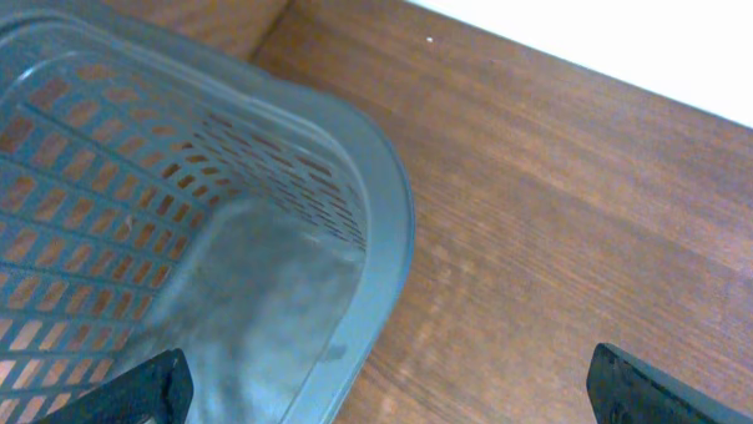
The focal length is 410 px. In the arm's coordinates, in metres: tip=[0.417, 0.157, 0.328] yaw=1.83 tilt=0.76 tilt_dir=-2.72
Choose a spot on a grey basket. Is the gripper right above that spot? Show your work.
Grey basket: at (148, 132)
Spot straight below the gripper: (442, 351)
Error right in the image: about -0.241 m
Error up in the image: about 0.180 m
Image right, in the arm's axes = (cos(yaw), sin(yaw)) = (cos(1.83), sin(1.83)) = (-0.256, 0.967)
Image up, in the arm's axes = (-sin(yaw), cos(yaw)) = (-0.967, -0.256)
Move = error right * image right + error up * image up = -0.241 * (-0.256, 0.967) + 0.180 * (-0.967, -0.256) = (-0.112, -0.279) m
Goal = tip + move = (0.417, 0.157) + (-0.112, -0.279) = (0.305, -0.122) m
Distance to move = sqrt((-0.112)^2 + (-0.279)^2) = 0.301 m
Lined up (within 0.02 m)? 0.301 >= 0.02, so no
